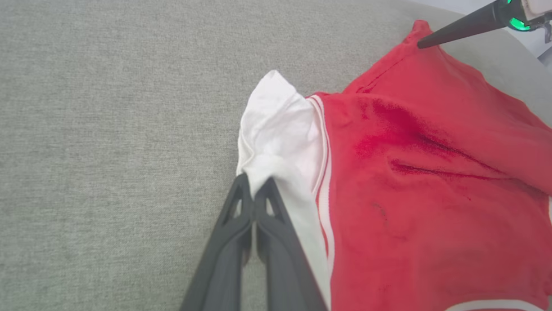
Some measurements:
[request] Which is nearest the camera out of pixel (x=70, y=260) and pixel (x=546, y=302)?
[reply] pixel (x=70, y=260)
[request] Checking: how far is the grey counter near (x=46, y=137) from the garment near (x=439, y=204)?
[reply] about 29.3 centimeters
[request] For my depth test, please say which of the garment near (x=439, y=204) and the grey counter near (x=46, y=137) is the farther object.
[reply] the garment
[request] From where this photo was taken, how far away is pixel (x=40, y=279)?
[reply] about 13.1 centimeters
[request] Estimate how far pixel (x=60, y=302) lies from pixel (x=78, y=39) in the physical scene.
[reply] about 19.1 centimeters
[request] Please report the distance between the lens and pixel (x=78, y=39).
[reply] about 20.8 centimeters
